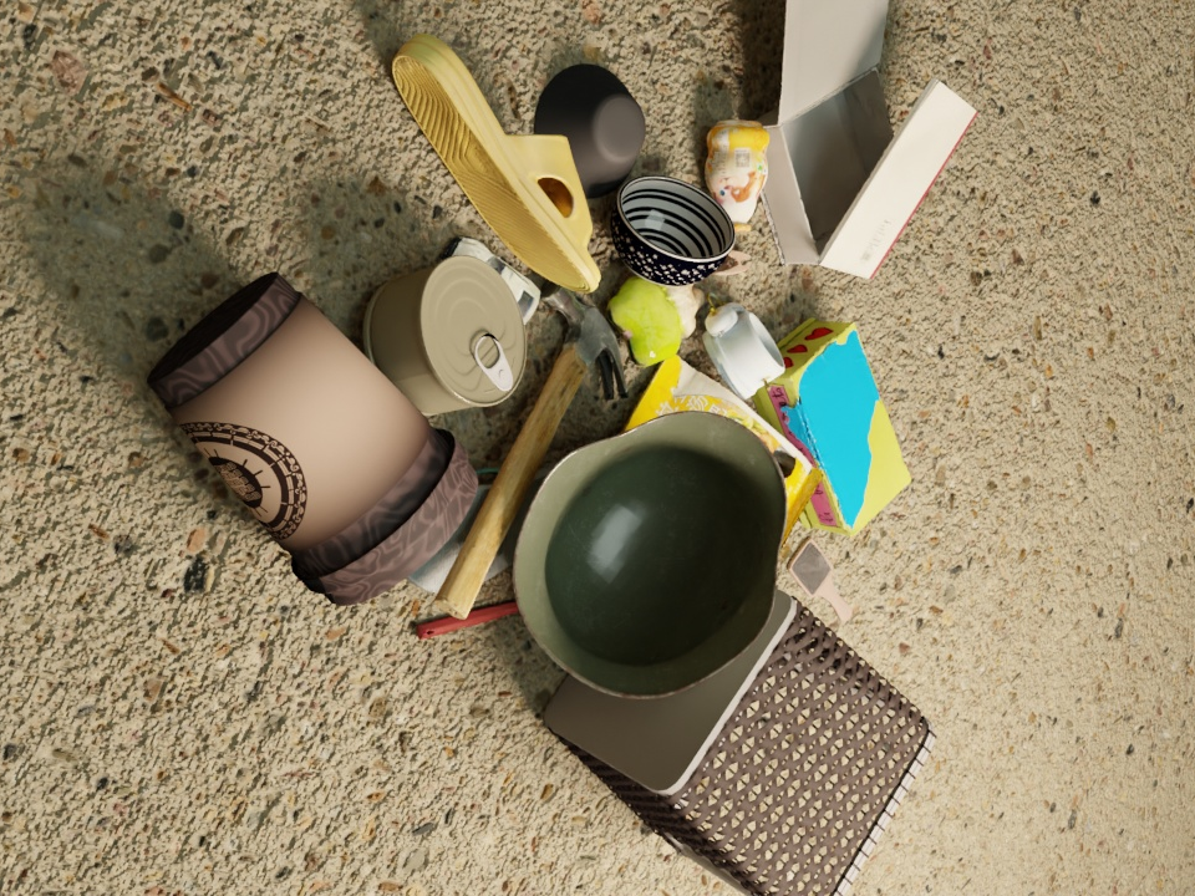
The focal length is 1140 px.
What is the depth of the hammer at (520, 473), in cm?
104.5
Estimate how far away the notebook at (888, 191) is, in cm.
120.9
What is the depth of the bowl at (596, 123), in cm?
106.7
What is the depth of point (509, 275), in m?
1.022
